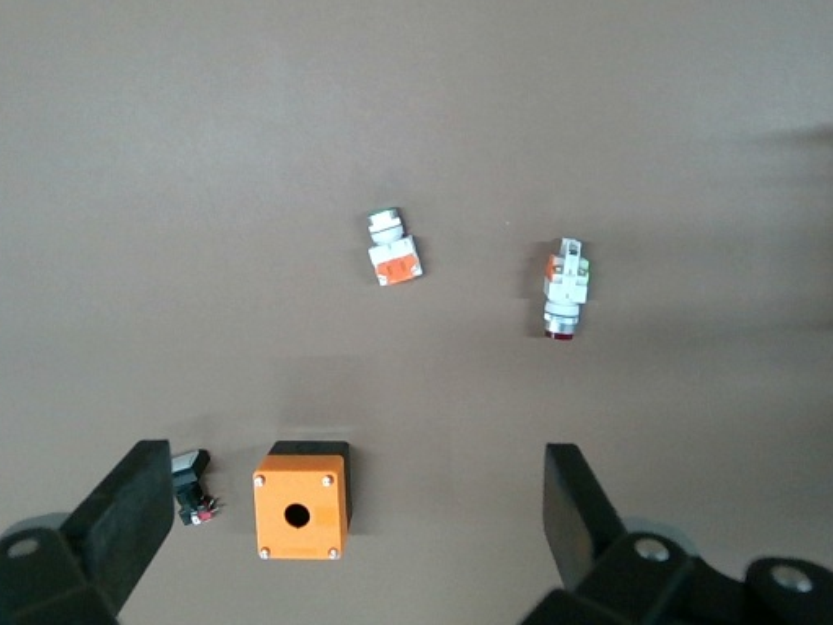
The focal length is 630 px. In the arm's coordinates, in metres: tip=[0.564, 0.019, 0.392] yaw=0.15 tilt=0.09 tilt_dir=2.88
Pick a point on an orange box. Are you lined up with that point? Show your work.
Orange box: at (304, 503)
Where the gripper would land: (424, 287)
Gap right in the picture ≈ -0.101 m
Gap up in the picture ≈ -0.173 m
Picture right, in the arm's axes = (cos(yaw), sin(yaw)) = (cos(0.15), sin(0.15)) = (0.989, 0.149)
Picture up, in the arm's axes = (-sin(yaw), cos(yaw)) = (-0.149, 0.989)
Move = gap right × picture right + gap up × picture up = -0.101 × (0.989, 0.149) + (-0.173) × (-0.149, 0.989) = (-0.074, -0.186) m
Goal = tip + move = (0.564, 0.019) + (-0.074, -0.186) = (0.490, -0.167) m
Length of the move = √((-0.074)² + (-0.186)²) = 0.200 m
Lined up (within 0.02 m)? 0.200 ≥ 0.02, so no
